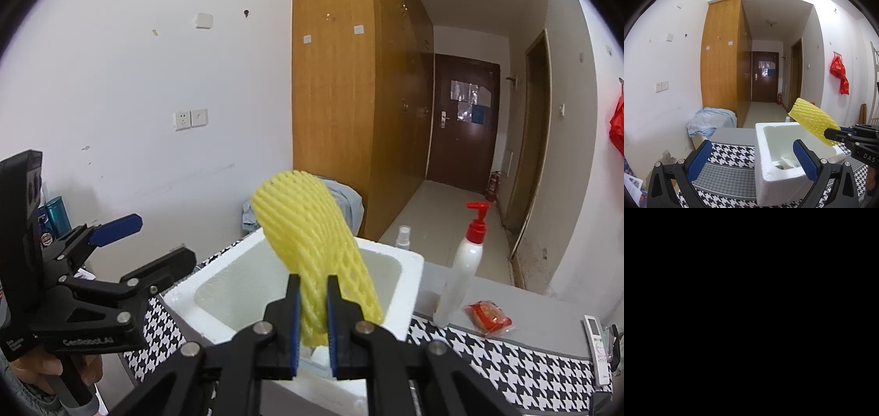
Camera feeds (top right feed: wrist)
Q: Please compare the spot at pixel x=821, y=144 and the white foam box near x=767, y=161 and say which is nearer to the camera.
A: The white foam box near x=767, y=161.
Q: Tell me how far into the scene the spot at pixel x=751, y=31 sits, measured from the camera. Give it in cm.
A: 232.6 cm.
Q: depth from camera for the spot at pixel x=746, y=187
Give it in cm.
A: 22.0 cm.
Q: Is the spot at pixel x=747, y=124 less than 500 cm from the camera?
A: Yes.
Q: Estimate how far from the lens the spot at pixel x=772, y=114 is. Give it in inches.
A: 109.1 in.
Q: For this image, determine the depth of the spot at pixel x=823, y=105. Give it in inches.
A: 47.1 in.
